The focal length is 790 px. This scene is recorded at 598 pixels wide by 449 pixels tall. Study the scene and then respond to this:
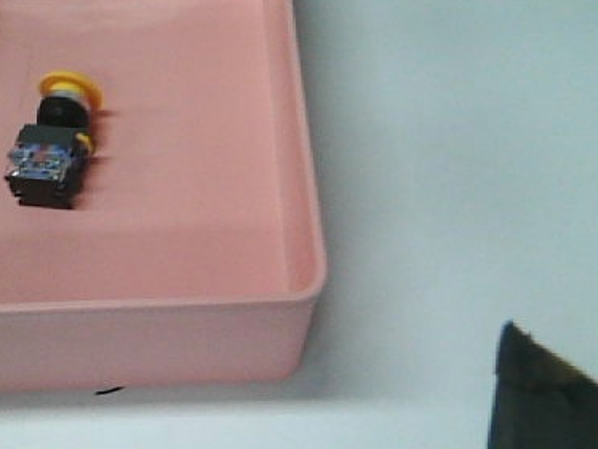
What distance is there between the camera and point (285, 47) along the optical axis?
1.285ft

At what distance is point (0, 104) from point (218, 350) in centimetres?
24.6

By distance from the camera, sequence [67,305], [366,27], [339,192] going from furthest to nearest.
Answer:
[366,27] → [339,192] → [67,305]

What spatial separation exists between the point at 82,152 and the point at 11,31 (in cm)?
14.0

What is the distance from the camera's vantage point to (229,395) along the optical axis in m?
0.384

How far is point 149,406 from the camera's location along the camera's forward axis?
37.9 cm

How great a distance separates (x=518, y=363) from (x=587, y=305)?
1.094 ft

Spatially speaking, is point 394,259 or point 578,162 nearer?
point 394,259

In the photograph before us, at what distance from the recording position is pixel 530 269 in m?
0.431

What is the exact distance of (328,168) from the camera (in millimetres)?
464

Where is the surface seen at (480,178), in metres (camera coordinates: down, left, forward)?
(-0.027, -0.103, 0.464)

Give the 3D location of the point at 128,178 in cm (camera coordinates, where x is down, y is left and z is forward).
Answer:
(-2.7, 10.0, 45.3)

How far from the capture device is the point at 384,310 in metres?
0.414

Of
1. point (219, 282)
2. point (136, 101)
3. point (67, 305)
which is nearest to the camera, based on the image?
point (67, 305)

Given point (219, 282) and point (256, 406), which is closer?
point (256, 406)

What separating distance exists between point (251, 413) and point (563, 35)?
323 millimetres

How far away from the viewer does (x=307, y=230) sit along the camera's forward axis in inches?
13.15

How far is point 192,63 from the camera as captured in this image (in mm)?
508

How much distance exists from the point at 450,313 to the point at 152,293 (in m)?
0.153

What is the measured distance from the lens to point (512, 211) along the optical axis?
1.481 feet

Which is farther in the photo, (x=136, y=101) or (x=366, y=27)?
(x=366, y=27)

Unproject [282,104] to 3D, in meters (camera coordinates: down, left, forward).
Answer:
(-0.066, 0.009, 0.430)

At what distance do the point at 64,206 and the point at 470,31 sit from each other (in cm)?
28.8
